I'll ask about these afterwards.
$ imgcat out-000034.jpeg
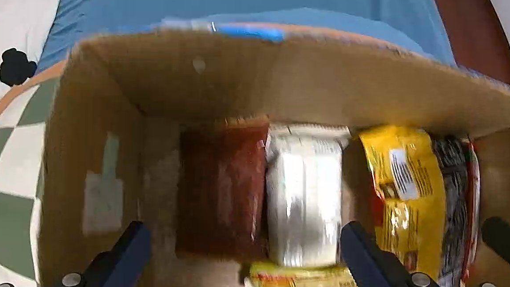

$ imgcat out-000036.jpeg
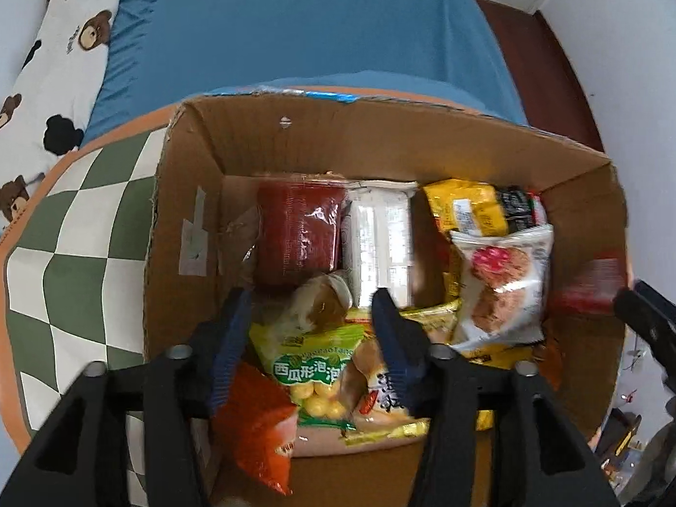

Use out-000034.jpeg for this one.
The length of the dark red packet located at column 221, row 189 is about 8.2 cm.
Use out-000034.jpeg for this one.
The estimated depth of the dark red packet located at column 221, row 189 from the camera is 15.9 cm.
